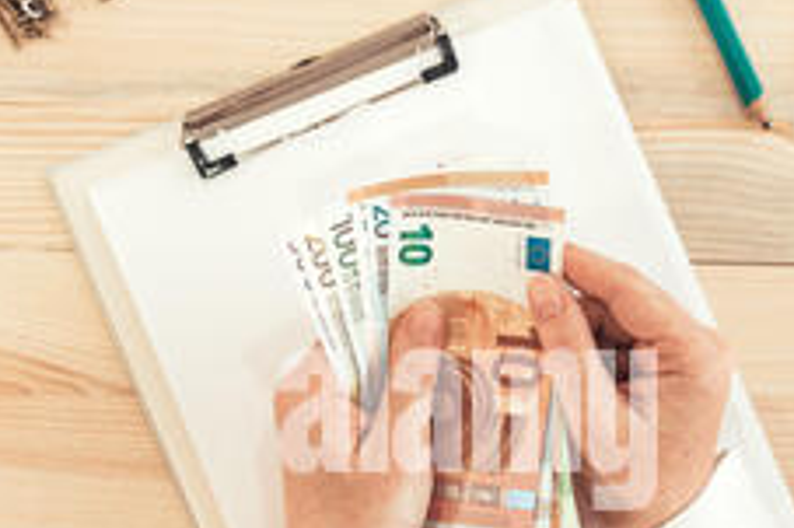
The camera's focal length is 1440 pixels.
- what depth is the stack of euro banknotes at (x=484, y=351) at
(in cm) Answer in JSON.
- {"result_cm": 52.2}
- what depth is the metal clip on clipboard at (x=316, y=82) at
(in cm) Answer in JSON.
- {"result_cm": 54.9}
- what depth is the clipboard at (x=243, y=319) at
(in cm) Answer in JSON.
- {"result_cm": 55.5}
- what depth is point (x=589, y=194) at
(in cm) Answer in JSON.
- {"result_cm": 56.7}
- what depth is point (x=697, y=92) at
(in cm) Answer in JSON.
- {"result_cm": 57.7}
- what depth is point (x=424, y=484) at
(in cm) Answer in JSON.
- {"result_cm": 51.3}
